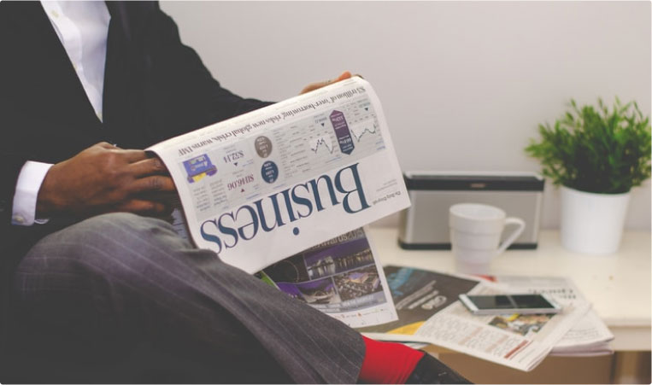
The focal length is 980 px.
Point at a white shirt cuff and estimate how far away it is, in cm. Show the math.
Position in the image: (28, 193)
Opposite edges: (20, 225), (35, 161)
Apparent span = sqrt((35 - 20)^2 + (225 - 161)^2) = 66 px
Actual span: about 7.6 cm
Distance = focal length * actual span / apparent span = 980 * 7.6 / 66 = 112.8 cm
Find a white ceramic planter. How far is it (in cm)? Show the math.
Position in the image: (592, 220)
Opposite edges: (561, 218), (624, 223)
Apparent span = sqrt((624 - 561)^2 + (223 - 218)^2) = 63 px
Actual span: about 10.1 cm
Distance = focal length * actual span / apparent span = 980 * 10.1 / 63 = 157.1 cm
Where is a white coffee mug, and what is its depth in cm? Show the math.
Position in the image: (479, 235)
Opposite edges: (456, 269), (497, 207)
Apparent span = sqrt((497 - 456)^2 + (269 - 207)^2) = 74 px
Actual span: about 11.3 cm
Distance = focal length * actual span / apparent span = 980 * 11.3 / 74 = 149.6 cm
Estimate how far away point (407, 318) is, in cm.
134.9
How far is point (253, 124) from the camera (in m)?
1.20
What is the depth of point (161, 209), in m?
1.16
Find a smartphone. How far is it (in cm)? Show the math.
Position in the image: (510, 304)
Opposite edges: (461, 302), (560, 306)
Apparent span = sqrt((560 - 461)^2 + (306 - 302)^2) = 99 px
Actual span: about 14.0 cm
Distance = focal length * actual span / apparent span = 980 * 14.0 / 99 = 138.6 cm
